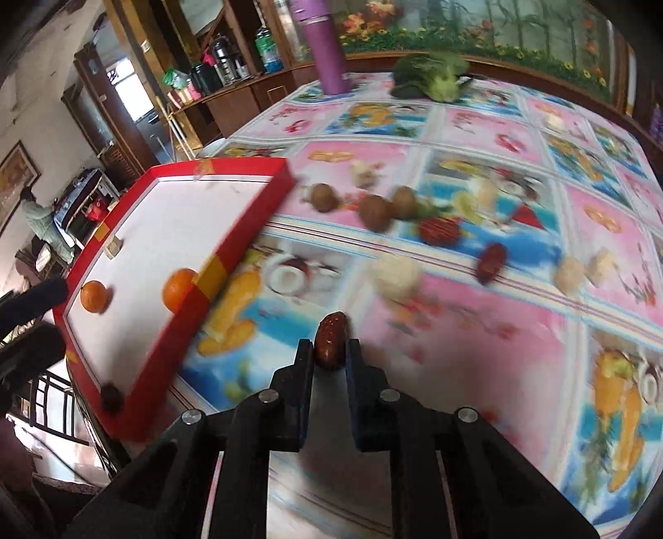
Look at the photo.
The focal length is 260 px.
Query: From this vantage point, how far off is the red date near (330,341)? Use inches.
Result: ~4.9 in
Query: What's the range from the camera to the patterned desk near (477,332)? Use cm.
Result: ~11.8 cm
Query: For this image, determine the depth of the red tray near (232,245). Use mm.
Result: ~174 mm
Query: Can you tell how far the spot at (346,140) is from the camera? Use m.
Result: ~0.262 m
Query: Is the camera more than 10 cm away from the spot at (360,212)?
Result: Yes
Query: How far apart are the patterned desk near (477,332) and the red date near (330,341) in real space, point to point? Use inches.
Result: ~3.1 in
